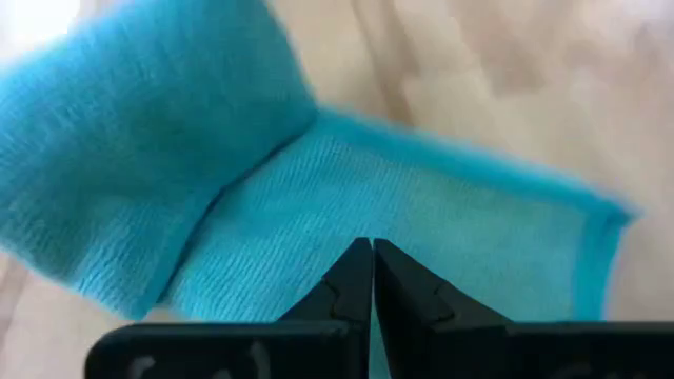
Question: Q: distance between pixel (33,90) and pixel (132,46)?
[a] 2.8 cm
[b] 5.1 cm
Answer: a

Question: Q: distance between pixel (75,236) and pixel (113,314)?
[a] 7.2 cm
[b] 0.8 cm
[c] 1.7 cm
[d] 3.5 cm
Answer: d

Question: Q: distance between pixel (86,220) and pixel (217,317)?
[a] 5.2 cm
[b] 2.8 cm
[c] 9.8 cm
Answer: a

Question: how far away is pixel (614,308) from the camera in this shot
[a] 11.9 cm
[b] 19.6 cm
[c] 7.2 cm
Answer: a

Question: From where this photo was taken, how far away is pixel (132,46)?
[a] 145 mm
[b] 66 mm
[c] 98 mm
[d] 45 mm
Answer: c

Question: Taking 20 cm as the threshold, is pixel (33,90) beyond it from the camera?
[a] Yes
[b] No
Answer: b

